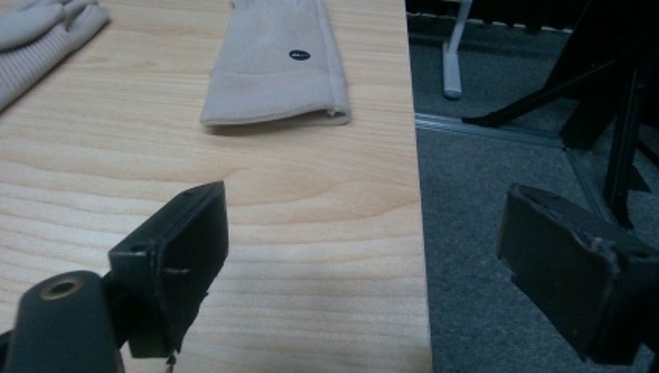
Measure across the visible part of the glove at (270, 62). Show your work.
Real span ~ 8.5 cm
Edge pixels: (216, 63), (338, 61)
Span in pixels = sqrt((338 - 216)**2 + (63 - 61)**2) = 122 px
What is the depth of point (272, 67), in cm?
22.4
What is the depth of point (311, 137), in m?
0.19
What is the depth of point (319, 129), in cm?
19.9
